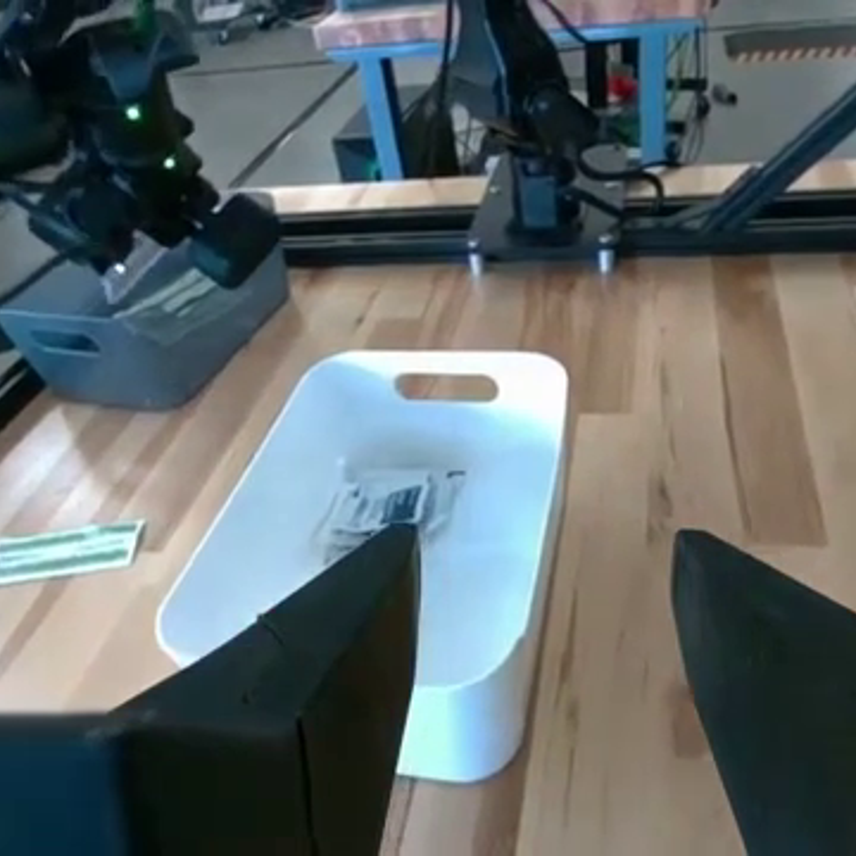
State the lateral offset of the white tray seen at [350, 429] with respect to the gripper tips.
8.9 centimetres to the left

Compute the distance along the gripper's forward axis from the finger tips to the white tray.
31.0 centimetres

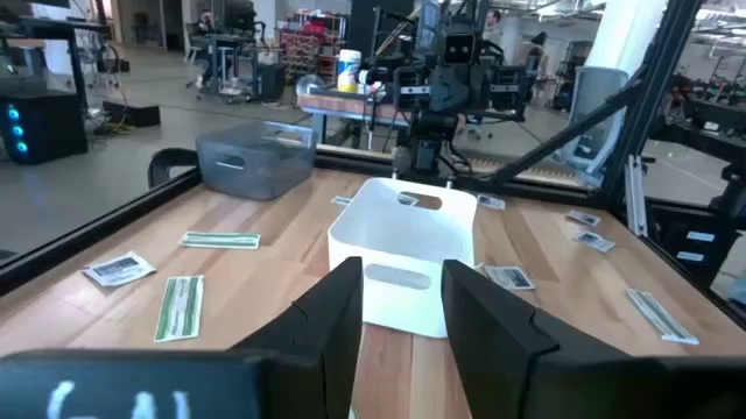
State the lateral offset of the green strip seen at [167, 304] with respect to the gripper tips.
20.4 centimetres to the left

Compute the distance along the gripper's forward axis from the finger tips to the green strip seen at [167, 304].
20.1 centimetres

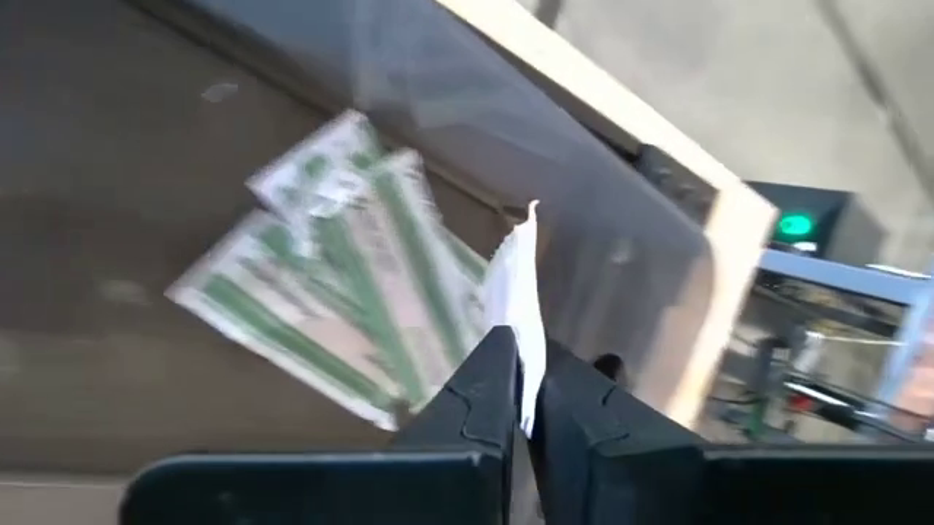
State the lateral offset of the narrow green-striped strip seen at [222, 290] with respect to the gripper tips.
8.3 centimetres to the left

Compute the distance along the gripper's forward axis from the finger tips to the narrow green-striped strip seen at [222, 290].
2.8 centimetres

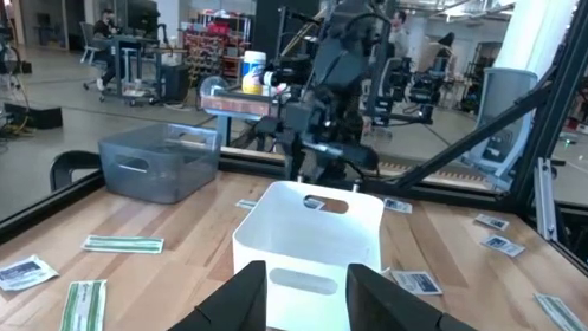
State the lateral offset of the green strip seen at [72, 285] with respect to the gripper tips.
21.8 centimetres to the left

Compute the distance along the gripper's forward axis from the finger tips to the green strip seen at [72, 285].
23.8 centimetres

